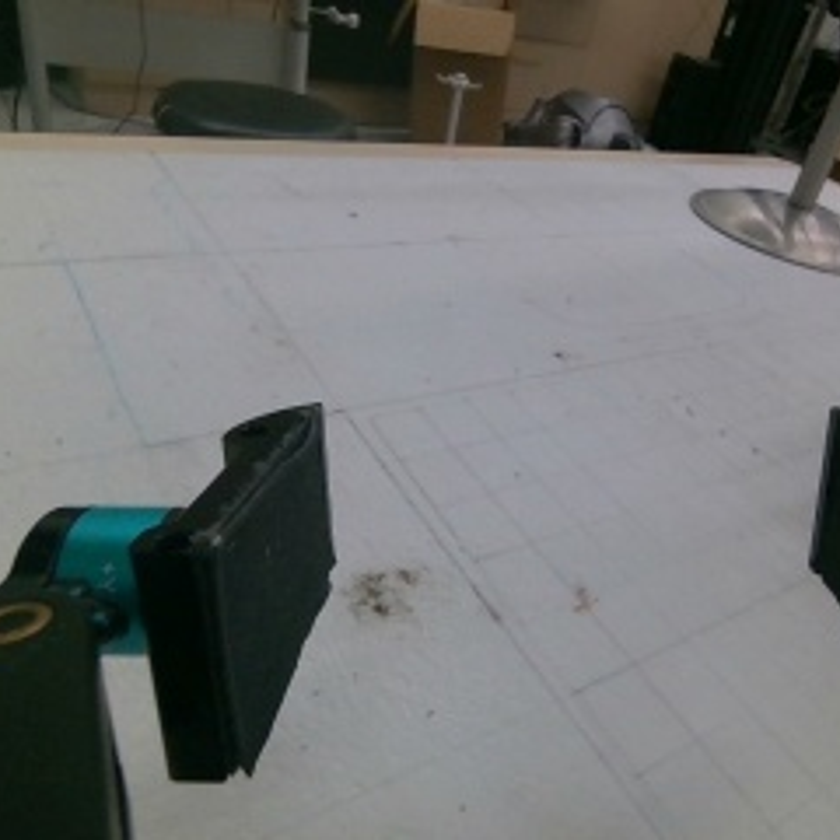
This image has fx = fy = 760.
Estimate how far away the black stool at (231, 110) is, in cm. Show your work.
Physical size ≈ 29.7 cm
Edge pixels: (155, 110), (337, 110)
Apparent size = 337 - 155 = 182 px
Depth = focal length · physical size / apparent size = 760 · 29.7 / 182 = 124.0 cm
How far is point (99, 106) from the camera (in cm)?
188.2
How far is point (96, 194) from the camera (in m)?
0.364
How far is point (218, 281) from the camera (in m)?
0.319
